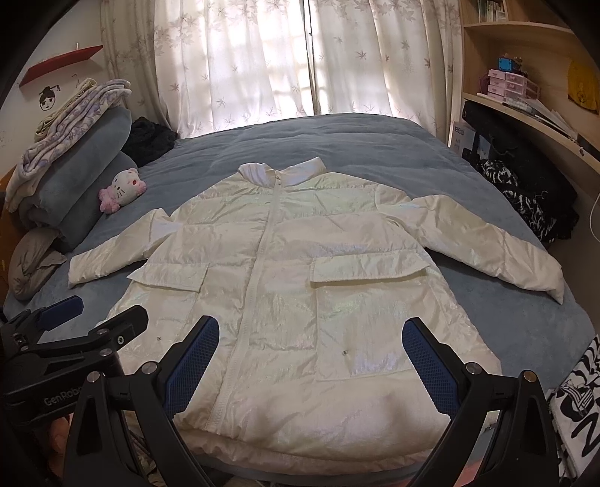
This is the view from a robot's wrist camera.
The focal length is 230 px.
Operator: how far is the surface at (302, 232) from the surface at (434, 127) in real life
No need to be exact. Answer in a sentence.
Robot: I get 177cm.
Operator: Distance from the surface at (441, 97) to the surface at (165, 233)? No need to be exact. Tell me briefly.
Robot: Straight line: 199cm.
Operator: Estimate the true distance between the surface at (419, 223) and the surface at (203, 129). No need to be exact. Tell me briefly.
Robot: Estimated: 189cm.
